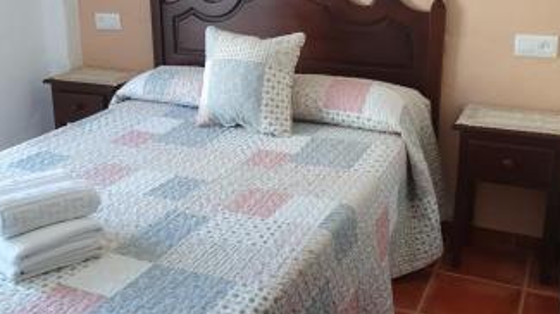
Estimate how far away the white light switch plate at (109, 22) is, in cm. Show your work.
Endpoints: (94, 21), (121, 21)
Actual size ≈ 14.6 cm
Size in pixels = 121 - 94 = 27 px
Focal length ≈ 620 px
Distance from the camera = focal length * actual size / size in pixels = 620 * 14.6 / 27 = 335.3 cm
